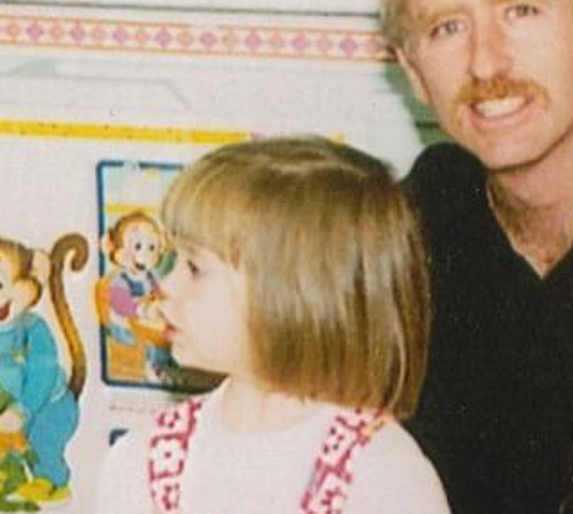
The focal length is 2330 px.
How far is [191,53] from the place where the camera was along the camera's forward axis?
203 centimetres

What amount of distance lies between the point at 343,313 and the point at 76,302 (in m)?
0.61

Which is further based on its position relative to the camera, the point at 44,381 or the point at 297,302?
the point at 44,381

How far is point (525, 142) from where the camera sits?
66.6 inches

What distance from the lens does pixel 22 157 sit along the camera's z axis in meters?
2.12

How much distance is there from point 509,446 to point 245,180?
0.33 metres

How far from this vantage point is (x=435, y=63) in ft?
5.54

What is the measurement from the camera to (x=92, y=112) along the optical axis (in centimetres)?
207

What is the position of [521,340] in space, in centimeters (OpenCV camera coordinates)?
(18, 6, 175)

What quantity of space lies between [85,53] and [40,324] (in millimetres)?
267

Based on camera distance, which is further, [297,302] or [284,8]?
[284,8]

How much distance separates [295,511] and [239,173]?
23cm

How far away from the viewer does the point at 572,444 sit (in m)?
1.74

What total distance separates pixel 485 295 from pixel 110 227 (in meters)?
0.46

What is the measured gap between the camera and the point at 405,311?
62.7 inches

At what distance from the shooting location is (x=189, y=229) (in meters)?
1.56

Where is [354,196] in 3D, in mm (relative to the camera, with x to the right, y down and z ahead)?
(46, -40, 1570)

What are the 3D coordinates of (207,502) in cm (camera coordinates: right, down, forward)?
(-5, 17, 157)

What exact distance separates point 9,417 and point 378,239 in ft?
2.33

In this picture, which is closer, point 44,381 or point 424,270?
point 424,270

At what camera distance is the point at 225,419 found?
159cm
